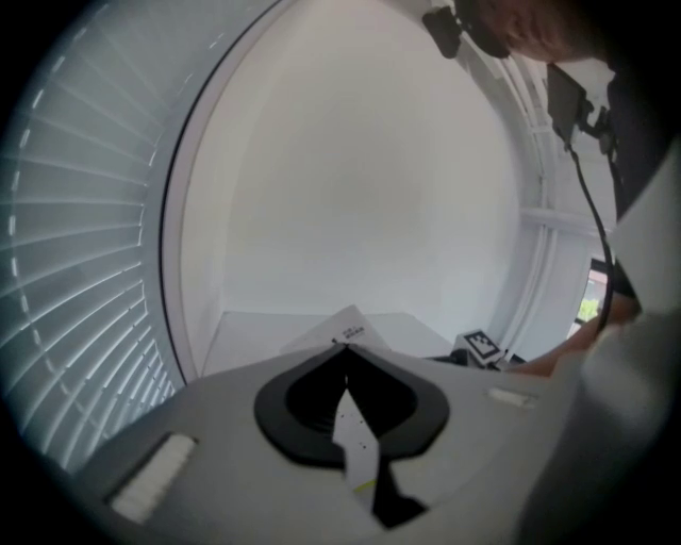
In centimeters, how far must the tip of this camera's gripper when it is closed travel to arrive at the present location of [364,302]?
50.6

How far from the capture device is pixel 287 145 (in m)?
0.371

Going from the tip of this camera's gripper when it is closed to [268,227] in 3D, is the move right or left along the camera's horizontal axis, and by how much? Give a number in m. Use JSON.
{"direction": "left", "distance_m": 0.216}

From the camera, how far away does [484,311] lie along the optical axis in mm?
950

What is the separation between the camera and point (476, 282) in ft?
2.702

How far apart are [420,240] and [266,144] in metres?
0.640

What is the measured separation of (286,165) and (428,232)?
23.03 inches

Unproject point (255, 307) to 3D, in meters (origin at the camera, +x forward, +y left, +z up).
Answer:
(0.472, 0.279, -0.117)

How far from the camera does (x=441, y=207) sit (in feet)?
2.023

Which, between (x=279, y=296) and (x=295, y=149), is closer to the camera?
(x=295, y=149)

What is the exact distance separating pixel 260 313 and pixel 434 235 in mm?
749

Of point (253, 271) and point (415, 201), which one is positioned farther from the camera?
point (415, 201)

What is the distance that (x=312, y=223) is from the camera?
0.458m

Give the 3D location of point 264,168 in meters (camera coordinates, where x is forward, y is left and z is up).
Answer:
(0.371, 0.214, 0.281)

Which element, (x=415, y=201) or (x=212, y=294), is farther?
(x=415, y=201)

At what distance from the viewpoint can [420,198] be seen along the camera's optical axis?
1.861 feet

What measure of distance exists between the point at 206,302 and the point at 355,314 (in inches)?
14.41

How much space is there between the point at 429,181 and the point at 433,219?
0.531 ft

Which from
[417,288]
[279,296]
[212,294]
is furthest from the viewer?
[417,288]

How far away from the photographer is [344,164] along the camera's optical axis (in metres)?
0.433

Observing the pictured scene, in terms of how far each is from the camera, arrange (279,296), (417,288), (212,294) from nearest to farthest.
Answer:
(212,294)
(279,296)
(417,288)

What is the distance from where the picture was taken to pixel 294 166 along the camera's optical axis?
39.3 cm

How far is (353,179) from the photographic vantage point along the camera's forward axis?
45.7 cm

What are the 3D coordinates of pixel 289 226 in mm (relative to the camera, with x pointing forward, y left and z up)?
(440, 151, 128)

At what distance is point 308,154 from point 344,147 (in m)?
0.114

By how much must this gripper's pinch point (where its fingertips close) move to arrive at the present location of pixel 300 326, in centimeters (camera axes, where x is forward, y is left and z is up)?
(36.4, 13.8, -11.9)

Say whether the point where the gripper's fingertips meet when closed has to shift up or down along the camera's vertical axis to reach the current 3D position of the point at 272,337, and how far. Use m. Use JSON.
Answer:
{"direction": "down", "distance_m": 0.132}
